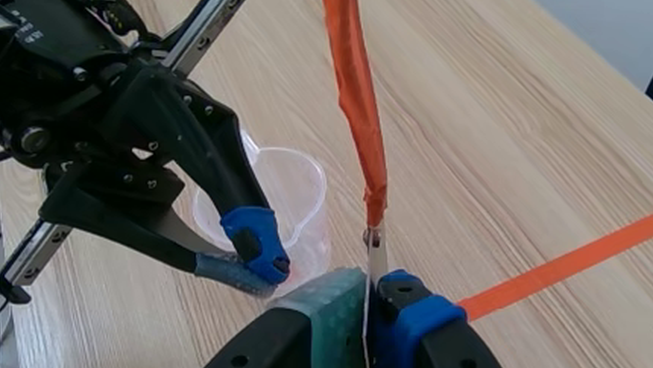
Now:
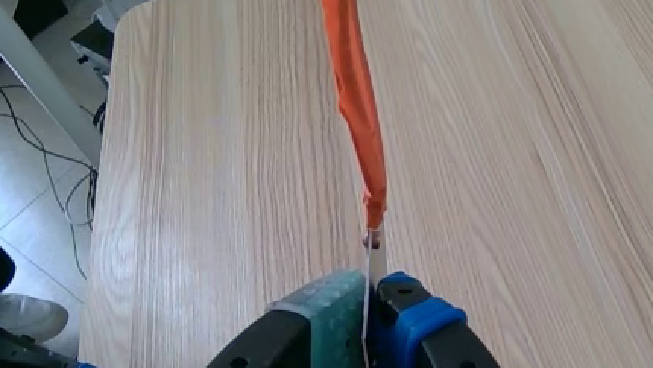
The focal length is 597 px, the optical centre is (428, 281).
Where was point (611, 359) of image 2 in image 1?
[388, 159]
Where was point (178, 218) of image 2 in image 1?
hidden
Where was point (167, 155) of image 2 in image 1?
hidden
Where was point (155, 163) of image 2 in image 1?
hidden
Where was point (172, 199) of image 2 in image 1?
hidden
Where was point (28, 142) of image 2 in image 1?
out of view
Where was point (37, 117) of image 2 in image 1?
out of view
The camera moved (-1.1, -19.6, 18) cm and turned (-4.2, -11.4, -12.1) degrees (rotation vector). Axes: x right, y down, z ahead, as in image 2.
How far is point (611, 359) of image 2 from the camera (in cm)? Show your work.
In image 1: (388, 159)
Lens distortion: small
Corrected for the turn = (388, 159) rotated by (4.2, 11.4, 12.1) degrees = (539, 118)
Disparity in y = 118 − 359 = -241 px
Pixels from centre = 118 − 281 = -163 px
Depth = (focal length × move down − pixels from centre × move ahead) ÷ disparity = (597 × (-19.6) − (-163) × 18) ÷ (-241) = (-11701.2 − (-2934)) ÷ (-241) = -8767.2 ÷ (-241) = 36.4 cm
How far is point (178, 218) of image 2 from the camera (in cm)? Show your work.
In image 1: hidden, so can't triangulate
Depth by eye ≈ 45.6 cm
